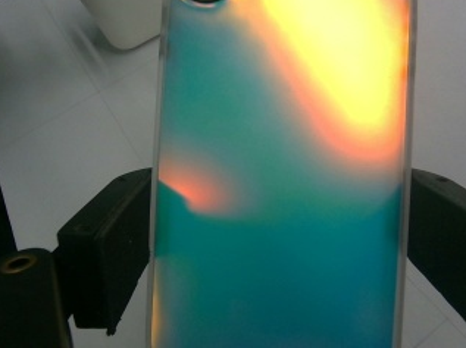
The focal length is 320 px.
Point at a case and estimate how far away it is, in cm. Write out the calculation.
Position in the image: (281, 187)
Edges: (153, 167), (409, 175)
Size in the image = sqrt((409 - 153)**2 + (175 - 167)**2) = 256 px
True size ~ 6.4 cm
Distance = focal length * true size / size in the image = 320 * 6.4 / 256 = 8.0 cm
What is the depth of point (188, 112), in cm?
8.0
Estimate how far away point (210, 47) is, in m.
0.08
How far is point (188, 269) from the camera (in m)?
0.08
